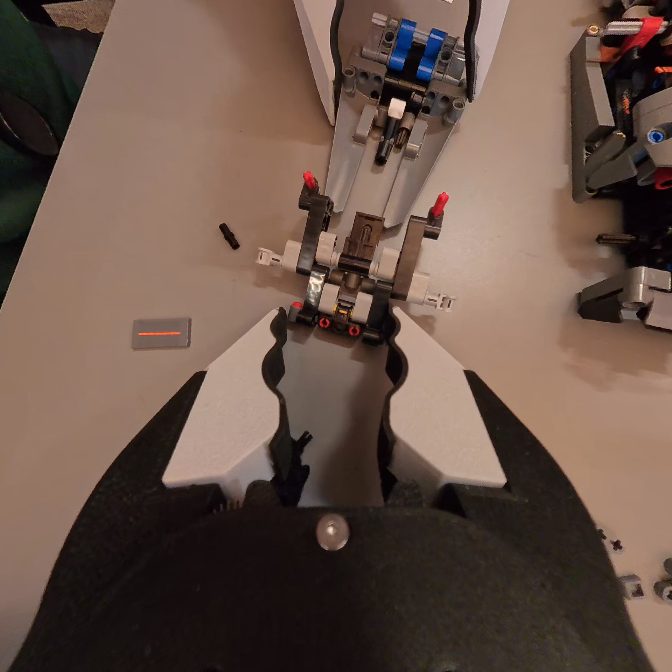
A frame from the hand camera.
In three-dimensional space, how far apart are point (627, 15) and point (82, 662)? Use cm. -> 31.1
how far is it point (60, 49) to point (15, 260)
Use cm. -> 25.5
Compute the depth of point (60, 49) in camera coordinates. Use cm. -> 27.4
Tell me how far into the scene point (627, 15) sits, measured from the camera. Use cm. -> 15.3
